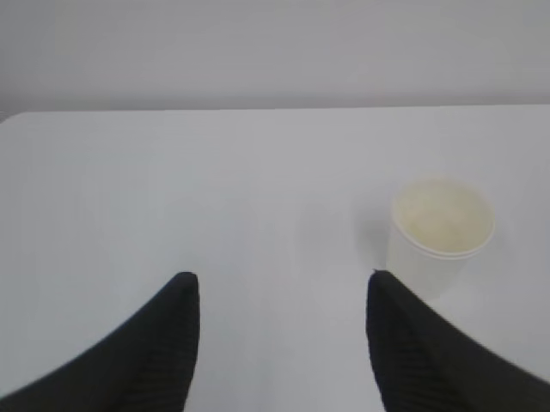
How far does the camera sit from pixel column 49, row 227 (centimetres)? Digits only. Answer: 41.1
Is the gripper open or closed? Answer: It is open.
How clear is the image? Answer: The image is soft and slightly blurry, with dull, even lighting.
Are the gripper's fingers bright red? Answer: No, they are black.
